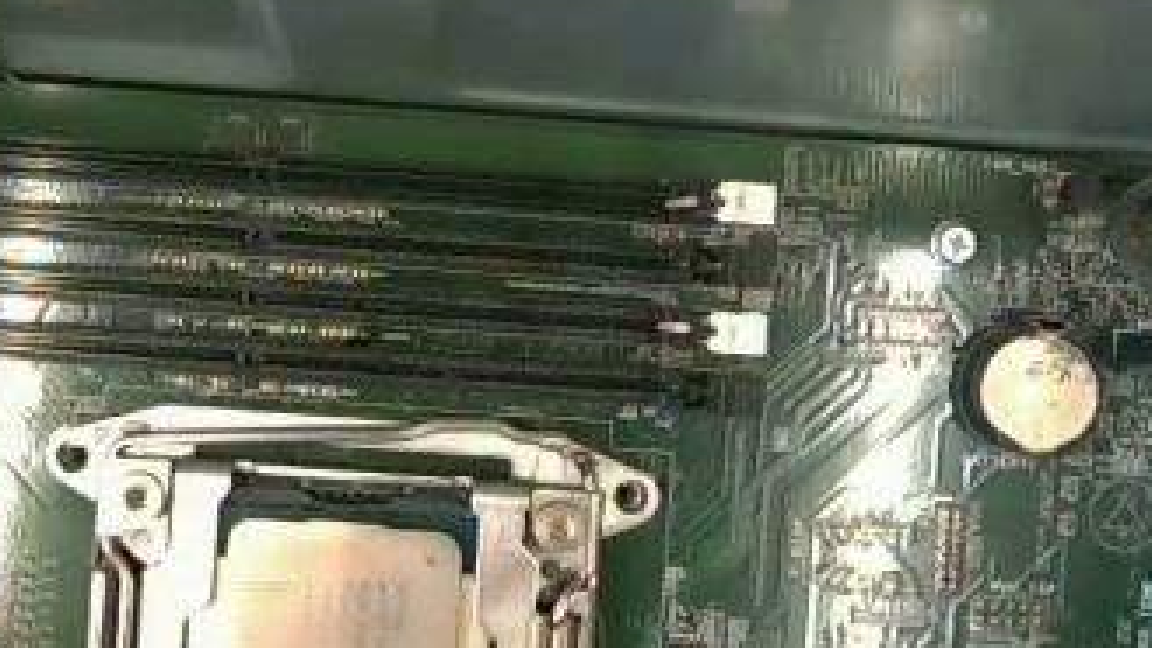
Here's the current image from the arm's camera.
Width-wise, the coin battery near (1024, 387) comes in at 2.4 cm.
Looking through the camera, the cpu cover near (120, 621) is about 22.9 cm away.
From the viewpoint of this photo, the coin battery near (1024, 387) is 23.0 cm away.
